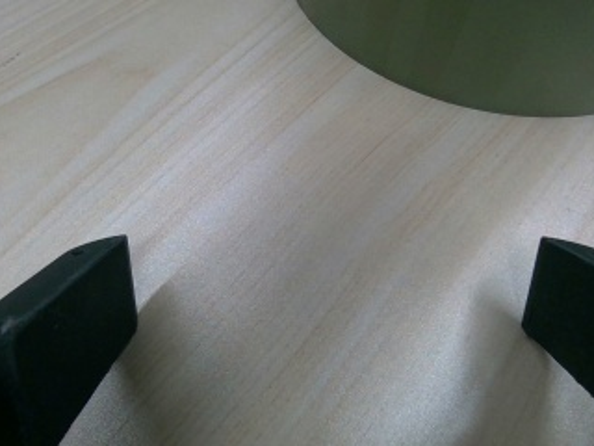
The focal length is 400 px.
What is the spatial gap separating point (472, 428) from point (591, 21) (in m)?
0.096

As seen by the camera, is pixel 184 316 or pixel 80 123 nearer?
pixel 184 316

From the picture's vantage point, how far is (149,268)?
0.336ft

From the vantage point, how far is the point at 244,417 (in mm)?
88

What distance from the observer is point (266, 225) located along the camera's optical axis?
0.108m

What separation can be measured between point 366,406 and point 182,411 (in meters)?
0.040

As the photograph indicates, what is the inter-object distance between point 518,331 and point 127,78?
13.7 centimetres

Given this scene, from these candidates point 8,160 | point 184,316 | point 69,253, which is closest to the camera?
point 69,253

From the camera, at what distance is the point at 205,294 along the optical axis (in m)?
0.100

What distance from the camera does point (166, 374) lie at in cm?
9.1

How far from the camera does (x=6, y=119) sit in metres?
0.124

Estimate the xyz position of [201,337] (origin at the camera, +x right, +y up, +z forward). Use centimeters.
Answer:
(-2.3, -2.7, 9.5)

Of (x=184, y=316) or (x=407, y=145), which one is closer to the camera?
(x=184, y=316)

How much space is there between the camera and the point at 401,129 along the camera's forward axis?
4.86 inches

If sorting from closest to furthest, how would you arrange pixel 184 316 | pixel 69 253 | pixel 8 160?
pixel 69 253 → pixel 184 316 → pixel 8 160

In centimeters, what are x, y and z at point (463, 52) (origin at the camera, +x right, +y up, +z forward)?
(4.6, 4.7, 11.0)

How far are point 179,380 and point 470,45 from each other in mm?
112

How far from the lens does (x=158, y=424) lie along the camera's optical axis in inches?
3.41

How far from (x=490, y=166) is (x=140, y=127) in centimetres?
10.6

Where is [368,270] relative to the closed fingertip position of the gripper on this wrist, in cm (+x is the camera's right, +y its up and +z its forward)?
(1.0, -0.5, -1.1)

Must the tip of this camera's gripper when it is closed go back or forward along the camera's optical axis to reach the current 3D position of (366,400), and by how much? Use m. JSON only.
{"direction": "back", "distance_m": 0.024}

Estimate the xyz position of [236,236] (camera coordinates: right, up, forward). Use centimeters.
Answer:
(-1.6, -0.4, 10.7)

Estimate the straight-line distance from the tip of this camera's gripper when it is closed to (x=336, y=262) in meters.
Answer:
0.010

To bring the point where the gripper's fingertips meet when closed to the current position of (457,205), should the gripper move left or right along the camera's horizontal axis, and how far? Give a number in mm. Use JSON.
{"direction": "right", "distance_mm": 36}

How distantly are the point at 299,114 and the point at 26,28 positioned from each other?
0.348 ft

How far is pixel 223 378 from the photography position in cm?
9.1
